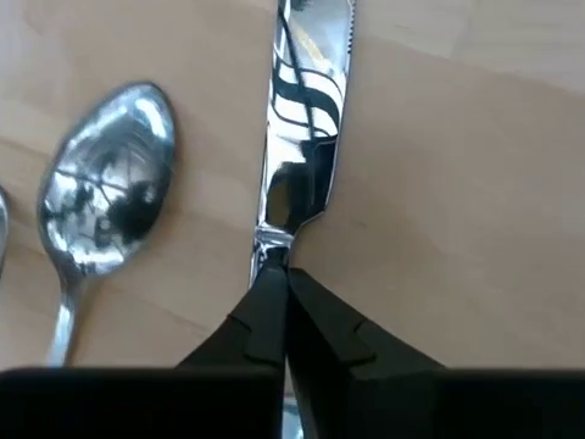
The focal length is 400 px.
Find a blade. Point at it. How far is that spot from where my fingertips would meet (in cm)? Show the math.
Where the fingertips would meet: at (286, 286), depth ≈ 10.9 cm
Blade: at (313, 34), depth ≈ 10.1 cm
Ahead = object depth - fingertip depth = 10.1 - 10.9 = -0.8 cm
Right of the fingertips ≈ 0.6 cm
Down from the fingertips ≈ -6.6 cm
Total distance = sqrt(ahead^2 + right^2 + down^2) = sqrt((-0.8)^2 + 0.6^2 + (-6.6)^2) = 6.7 cm
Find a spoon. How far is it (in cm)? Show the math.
Location: (105, 183)
Edge pixels: (39, 193), (140, 245)
Span in pixels = sqrt((140 - 39)^2 + (245 - 193)^2) = 114 px
Physical span ≈ 3.6 cm
Depth = focal length * physical span / span in pixels = 400 * 3.6 / 114 = 12.6 cm
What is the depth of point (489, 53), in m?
0.095
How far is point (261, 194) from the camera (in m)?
0.109
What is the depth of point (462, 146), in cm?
9.9
